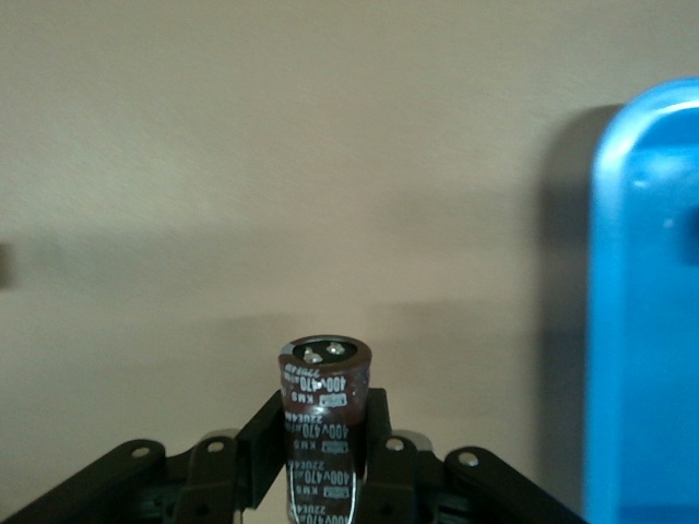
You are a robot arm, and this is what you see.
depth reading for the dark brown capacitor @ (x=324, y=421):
12 centimeters.
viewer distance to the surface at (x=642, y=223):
21 centimeters.
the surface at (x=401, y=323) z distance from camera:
22 centimeters.
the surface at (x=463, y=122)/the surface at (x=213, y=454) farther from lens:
The surface at (x=463, y=122).
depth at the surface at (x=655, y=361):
22 centimeters.
